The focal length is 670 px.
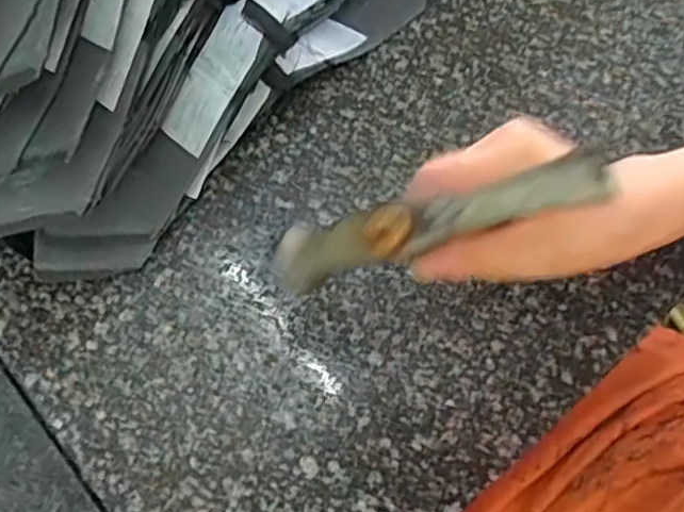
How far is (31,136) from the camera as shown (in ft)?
1.001

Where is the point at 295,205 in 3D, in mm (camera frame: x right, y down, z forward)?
(-28, -31, 408)

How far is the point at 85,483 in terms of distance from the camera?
36.0 centimetres

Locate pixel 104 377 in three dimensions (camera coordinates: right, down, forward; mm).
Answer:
(-133, 68, 375)

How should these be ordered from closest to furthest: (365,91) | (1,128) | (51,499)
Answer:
(1,128) → (51,499) → (365,91)

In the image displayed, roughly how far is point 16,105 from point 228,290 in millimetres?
150

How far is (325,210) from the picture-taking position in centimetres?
40.7

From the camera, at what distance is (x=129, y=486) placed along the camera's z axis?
358 mm

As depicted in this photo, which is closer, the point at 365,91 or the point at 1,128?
the point at 1,128

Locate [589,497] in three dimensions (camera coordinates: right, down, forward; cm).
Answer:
(15.8, 15.4, 42.4)

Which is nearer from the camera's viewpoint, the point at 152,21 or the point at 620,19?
the point at 152,21

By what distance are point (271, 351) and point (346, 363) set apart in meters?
0.044

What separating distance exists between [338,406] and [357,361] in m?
0.027

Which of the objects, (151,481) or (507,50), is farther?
(507,50)

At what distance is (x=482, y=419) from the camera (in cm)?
37.2

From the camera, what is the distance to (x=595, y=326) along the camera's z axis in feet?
1.269

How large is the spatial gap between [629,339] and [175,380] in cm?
26.1

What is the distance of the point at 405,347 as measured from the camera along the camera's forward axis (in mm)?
384

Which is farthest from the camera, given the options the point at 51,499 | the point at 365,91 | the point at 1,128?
the point at 365,91

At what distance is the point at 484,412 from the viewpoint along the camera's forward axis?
1.224 ft

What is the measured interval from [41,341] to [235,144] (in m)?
0.163

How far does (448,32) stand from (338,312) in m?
0.204

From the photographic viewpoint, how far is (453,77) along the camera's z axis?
43.6cm
